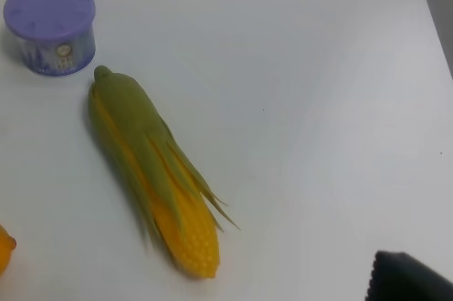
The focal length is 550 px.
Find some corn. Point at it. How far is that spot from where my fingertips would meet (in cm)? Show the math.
Where the fingertips would meet: at (180, 297), depth ~ 12.0 cm
Corn: at (152, 171), depth ~ 39.9 cm
Ahead = object depth - fingertip depth = 39.9 - 12.0 = 27.9 cm
Right of the fingertips ~ -0.9 cm
Down from the fingertips ~ -2.0 cm
Straight-line distance = sqrt(ahead**2 + right**2 + down**2) = sqrt(27.9**2 + (-0.9)**2 + (-2.0)**2) = 28.0 cm
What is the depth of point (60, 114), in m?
0.483
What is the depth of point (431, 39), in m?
0.533
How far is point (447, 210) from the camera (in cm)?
41.7
